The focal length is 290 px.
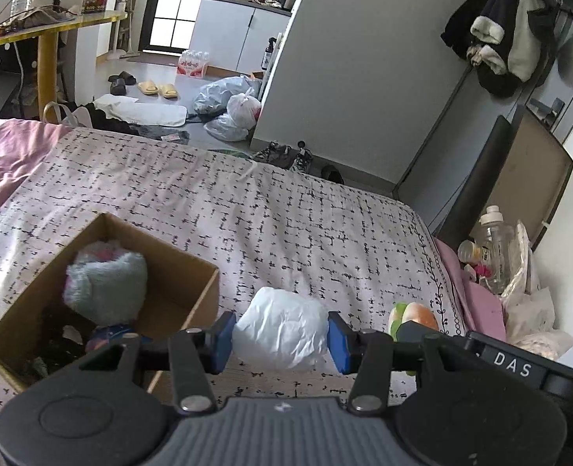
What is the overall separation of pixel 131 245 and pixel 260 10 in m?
2.37

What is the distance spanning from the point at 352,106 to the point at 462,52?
25.05 inches

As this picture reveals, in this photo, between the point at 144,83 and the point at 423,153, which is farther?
the point at 144,83

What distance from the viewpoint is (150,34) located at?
2230mm

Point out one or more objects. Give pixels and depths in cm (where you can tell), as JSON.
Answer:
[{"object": "patterned bed cover", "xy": [285, 220], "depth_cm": 49.7}, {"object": "open cardboard box", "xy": [191, 261], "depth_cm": 26.0}, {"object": "fluffy pale blue plush", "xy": [106, 286], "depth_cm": 22.2}, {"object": "pink sheet", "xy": [477, 296], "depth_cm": 50.6}, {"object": "hamburger", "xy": [413, 315], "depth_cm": 17.9}, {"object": "yellow table", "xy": [46, 37]}]

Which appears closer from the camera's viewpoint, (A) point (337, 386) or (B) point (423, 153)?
(A) point (337, 386)

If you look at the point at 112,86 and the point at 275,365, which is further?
the point at 112,86

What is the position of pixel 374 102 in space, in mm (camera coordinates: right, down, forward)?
(441, -656, 1318)

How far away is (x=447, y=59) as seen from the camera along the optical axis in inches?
43.17

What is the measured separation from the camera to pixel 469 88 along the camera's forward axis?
1108 millimetres

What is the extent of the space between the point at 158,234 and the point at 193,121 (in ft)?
4.40

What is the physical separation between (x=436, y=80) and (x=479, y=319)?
123.8cm

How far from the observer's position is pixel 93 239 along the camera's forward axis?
0.844 ft

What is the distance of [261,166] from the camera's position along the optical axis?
0.57 metres

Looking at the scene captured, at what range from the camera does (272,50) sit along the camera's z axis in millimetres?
1381

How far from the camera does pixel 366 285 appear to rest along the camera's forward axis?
0.44 metres

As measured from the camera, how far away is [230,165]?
0.55 meters

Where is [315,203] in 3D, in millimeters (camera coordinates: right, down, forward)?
(54, -55, 547)
